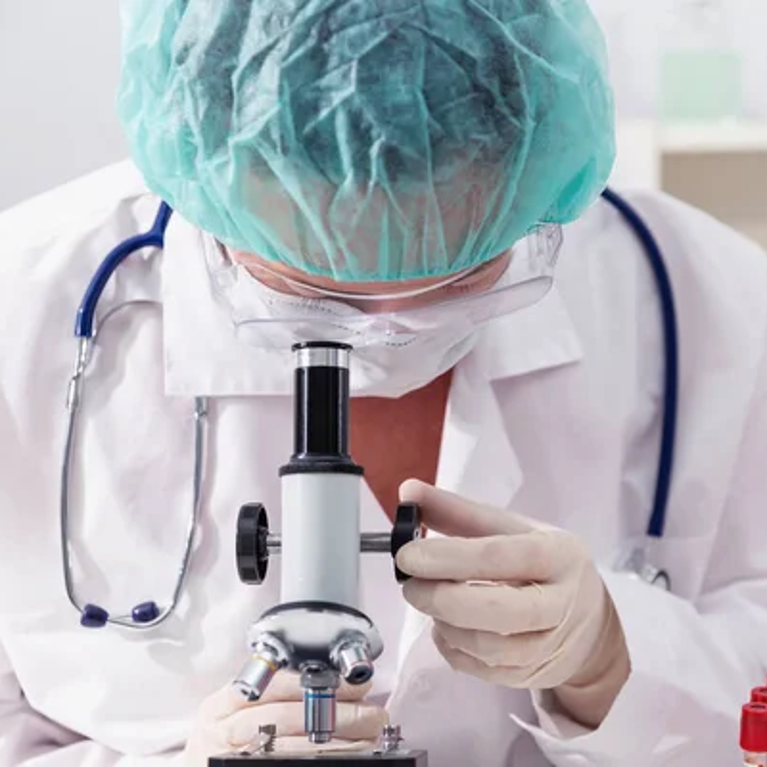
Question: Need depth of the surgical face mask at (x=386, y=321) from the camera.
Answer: 1080 millimetres

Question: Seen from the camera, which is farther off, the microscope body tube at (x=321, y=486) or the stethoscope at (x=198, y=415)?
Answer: the stethoscope

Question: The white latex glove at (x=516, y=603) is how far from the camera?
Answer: 1078 millimetres

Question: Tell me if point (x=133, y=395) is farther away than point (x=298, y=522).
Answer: yes

